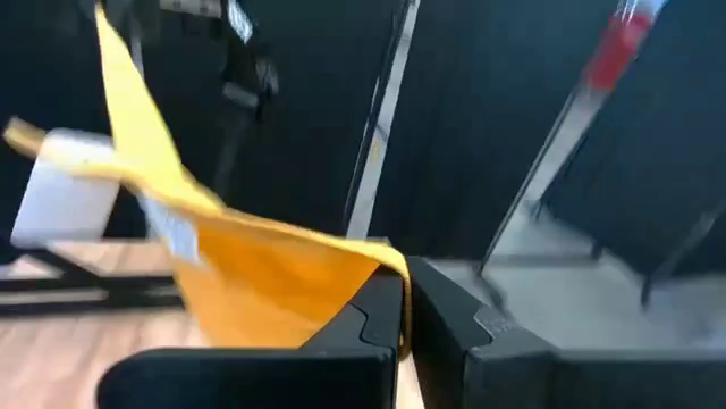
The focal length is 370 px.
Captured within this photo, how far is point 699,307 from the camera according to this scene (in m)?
2.213

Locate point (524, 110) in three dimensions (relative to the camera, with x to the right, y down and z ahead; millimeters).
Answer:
(692, -419, 1605)

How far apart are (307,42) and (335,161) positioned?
49.3 centimetres

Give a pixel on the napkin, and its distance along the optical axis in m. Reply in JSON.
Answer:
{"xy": [383, 259], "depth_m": 0.100}

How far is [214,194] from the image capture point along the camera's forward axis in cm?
61.6

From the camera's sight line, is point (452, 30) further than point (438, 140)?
No

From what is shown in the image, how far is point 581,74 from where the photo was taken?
155.8cm

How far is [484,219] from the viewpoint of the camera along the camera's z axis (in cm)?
200.4

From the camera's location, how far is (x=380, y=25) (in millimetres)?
1284

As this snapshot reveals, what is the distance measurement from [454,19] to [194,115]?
0.967m

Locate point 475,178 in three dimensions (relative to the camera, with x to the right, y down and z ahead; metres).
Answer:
(0.531, -0.135, 1.790)

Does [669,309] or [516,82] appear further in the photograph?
[669,309]

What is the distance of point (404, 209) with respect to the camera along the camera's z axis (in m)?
1.802

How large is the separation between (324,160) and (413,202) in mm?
496

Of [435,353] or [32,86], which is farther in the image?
[32,86]

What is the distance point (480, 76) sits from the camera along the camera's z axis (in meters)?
1.460

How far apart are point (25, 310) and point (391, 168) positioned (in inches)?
50.89

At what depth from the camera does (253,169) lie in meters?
1.491
